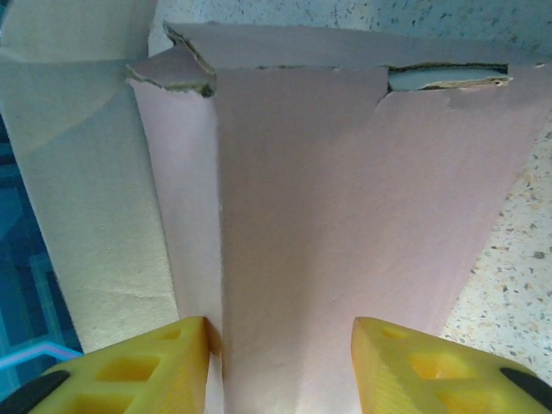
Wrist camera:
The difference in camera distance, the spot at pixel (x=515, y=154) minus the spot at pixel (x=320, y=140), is 6 cm.
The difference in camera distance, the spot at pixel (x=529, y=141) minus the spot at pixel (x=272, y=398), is 2 cm.
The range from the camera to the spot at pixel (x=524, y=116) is 11 cm.
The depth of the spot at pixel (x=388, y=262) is 11 cm.
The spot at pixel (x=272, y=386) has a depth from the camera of 10 cm.
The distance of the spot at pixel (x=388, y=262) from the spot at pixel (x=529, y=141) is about 8 cm.
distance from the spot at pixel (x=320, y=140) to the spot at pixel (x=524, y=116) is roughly 9 cm
